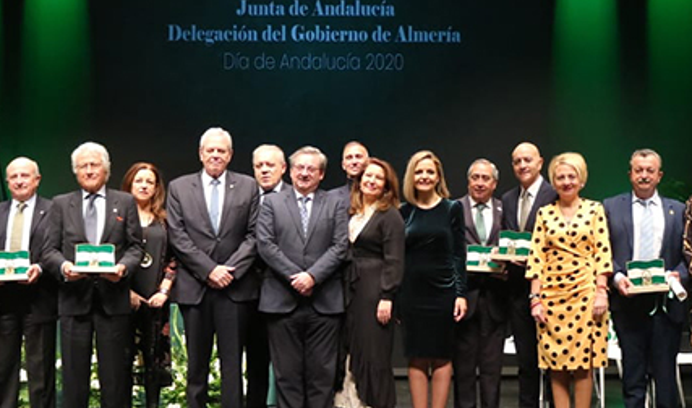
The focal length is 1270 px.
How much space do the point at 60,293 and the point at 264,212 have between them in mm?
1107

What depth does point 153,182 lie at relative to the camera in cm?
668

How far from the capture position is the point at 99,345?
6329 millimetres

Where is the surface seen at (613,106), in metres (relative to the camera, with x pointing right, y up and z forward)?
(2.18, 0.80, 10.39)

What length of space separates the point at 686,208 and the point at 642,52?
4.10 metres

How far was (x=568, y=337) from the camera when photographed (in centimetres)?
630

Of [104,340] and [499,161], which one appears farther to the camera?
[499,161]

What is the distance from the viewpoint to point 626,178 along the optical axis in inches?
408

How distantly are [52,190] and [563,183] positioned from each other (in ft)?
16.5

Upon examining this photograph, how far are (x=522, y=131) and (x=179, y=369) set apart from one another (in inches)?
140

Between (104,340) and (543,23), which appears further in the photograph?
(543,23)

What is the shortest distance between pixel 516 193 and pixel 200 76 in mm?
3885

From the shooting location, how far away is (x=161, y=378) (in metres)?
6.83

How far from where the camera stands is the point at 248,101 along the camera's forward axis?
1010cm

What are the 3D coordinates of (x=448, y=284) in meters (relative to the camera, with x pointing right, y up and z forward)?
(0.52, -0.41, 6.55)

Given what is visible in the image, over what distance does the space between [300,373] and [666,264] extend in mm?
1953

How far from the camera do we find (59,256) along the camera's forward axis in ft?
20.6

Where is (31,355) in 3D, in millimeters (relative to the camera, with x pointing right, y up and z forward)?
(-1592, -767, 6449)

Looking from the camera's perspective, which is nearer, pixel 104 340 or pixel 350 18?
pixel 104 340

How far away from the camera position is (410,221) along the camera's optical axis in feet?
21.7

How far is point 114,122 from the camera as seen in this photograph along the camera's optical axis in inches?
398
